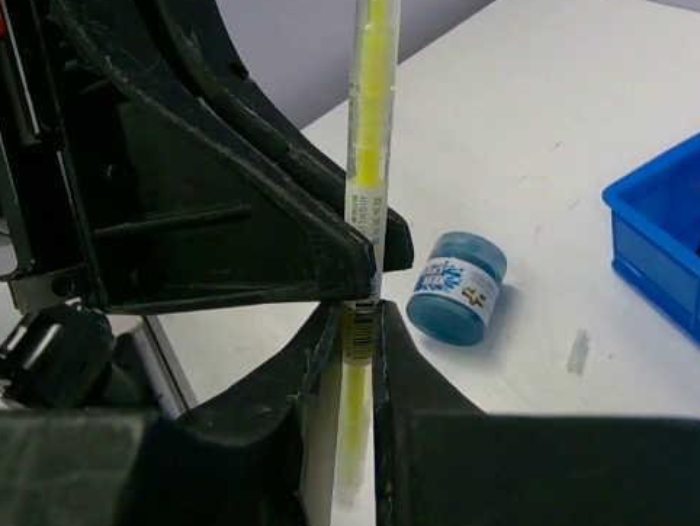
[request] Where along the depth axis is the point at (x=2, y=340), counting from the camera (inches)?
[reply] 16.6 in
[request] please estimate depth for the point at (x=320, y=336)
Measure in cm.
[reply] 11.6 cm
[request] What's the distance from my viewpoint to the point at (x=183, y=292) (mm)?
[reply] 163 mm
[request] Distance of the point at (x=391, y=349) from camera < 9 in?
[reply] Yep
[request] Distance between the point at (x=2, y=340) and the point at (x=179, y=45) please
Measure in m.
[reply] 0.345 m
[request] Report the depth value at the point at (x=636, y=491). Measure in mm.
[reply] 31 mm
